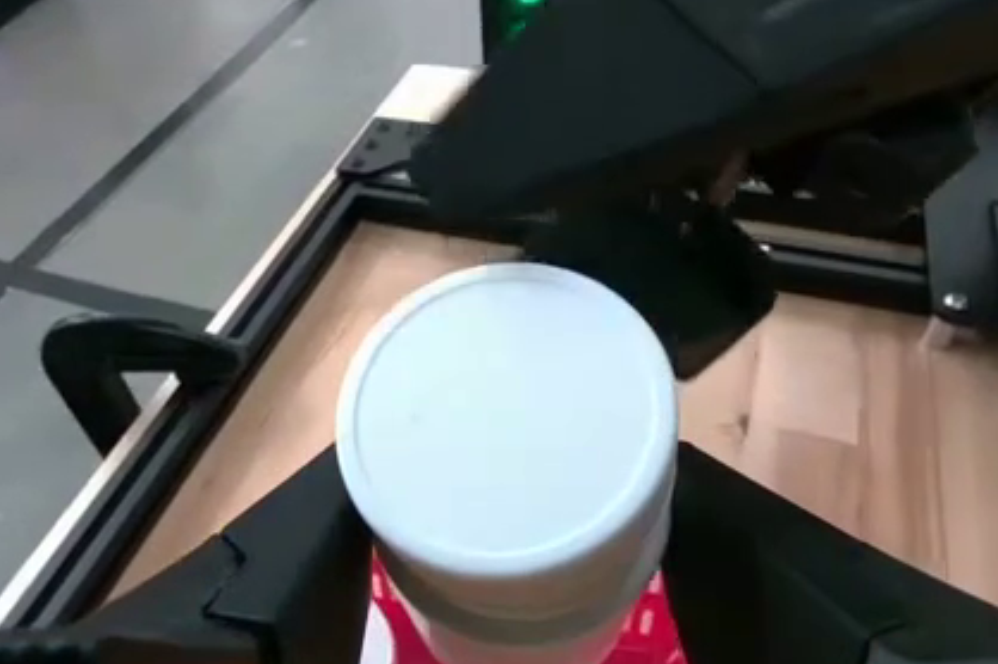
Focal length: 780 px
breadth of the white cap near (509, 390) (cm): 3.3
